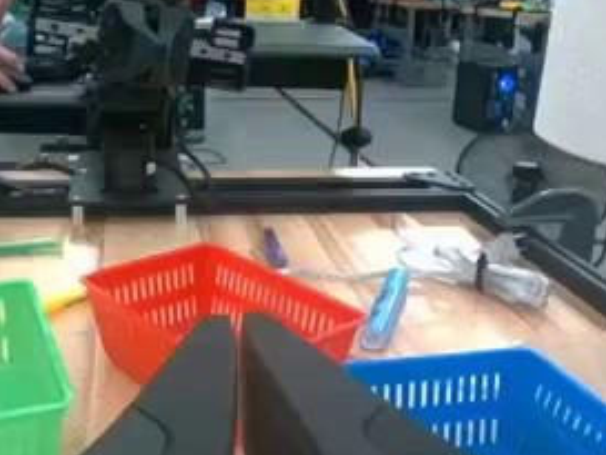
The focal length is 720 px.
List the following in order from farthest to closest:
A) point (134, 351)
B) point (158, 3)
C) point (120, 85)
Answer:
1. point (120, 85)
2. point (158, 3)
3. point (134, 351)

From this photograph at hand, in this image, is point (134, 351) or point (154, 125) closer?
point (134, 351)

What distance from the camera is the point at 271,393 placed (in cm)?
8.3

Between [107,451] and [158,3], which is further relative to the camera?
[158,3]

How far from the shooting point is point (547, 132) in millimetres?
382

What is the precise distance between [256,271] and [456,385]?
0.155 m

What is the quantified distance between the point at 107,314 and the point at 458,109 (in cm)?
541.1

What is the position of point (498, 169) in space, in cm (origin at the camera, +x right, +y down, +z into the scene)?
(72.8, -22.2, 294.2)

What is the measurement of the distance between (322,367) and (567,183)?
2.994 m

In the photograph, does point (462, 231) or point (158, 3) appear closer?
point (158, 3)

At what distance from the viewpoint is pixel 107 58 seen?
0.559m

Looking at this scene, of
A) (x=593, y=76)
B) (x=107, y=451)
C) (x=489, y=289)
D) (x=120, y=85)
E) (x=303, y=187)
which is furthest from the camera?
(x=303, y=187)

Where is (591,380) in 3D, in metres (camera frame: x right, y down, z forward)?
(0.159, 0.087, 0.443)

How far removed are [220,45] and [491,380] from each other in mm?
343

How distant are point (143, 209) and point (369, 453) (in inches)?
27.26

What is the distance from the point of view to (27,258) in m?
0.619

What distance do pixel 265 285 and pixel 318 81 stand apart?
631mm

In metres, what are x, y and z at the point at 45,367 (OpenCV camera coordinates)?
(-0.142, 0.078, 0.379)

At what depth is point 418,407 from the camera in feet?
1.291

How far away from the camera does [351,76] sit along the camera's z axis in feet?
3.604

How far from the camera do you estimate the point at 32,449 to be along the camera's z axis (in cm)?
31.8

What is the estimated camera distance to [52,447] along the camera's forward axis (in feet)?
1.057

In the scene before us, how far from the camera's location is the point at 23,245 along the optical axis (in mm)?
633
